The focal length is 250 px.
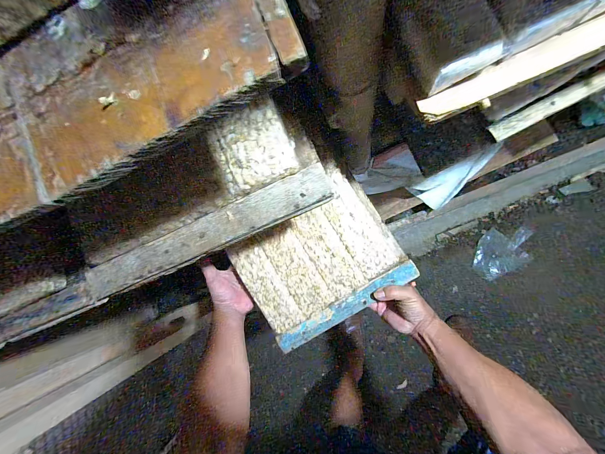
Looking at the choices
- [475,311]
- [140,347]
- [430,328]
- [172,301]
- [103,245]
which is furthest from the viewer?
[475,311]

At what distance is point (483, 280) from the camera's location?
1.01 metres

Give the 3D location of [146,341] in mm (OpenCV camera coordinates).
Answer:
(-413, 304, 673)

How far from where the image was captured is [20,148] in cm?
13.0

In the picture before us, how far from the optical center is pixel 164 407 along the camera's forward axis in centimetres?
64.1

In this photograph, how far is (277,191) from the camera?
0.27 m

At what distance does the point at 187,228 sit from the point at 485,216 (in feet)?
3.81

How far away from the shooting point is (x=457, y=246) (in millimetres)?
1055

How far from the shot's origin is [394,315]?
466 millimetres

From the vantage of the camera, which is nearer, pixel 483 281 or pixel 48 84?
pixel 48 84

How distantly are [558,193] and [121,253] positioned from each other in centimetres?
144.2

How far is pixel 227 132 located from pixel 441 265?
1066 mm

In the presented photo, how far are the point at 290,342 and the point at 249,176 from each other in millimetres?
345

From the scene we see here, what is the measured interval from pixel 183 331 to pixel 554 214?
147.1cm

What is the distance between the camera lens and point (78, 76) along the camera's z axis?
125mm

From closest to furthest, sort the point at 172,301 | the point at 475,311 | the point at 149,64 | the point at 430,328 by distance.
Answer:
the point at 149,64 < the point at 430,328 < the point at 172,301 < the point at 475,311

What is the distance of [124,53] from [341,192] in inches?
14.05

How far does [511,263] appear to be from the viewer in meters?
1.00

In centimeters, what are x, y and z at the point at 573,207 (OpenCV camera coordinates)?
(108.7, -8.0, 102.6)

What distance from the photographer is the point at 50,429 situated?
0.43 m

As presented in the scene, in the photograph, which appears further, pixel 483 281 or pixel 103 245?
pixel 483 281

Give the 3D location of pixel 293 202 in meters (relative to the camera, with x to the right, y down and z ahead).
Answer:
(-0.010, -0.026, 0.268)

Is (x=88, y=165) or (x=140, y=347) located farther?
(x=140, y=347)
